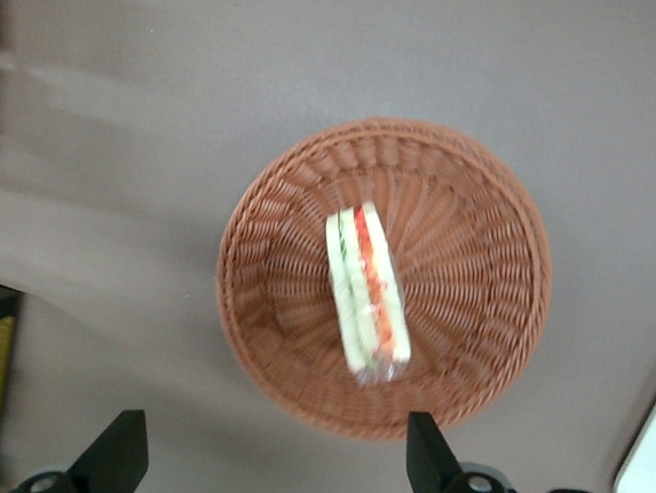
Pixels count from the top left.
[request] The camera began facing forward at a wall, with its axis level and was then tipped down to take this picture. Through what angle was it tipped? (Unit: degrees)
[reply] 81°.
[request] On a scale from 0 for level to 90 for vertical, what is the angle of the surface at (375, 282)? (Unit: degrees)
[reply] 38°.
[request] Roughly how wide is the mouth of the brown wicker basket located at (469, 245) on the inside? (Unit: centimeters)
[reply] 27.3 cm.
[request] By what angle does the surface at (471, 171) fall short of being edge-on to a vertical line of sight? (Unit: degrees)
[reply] 26°.
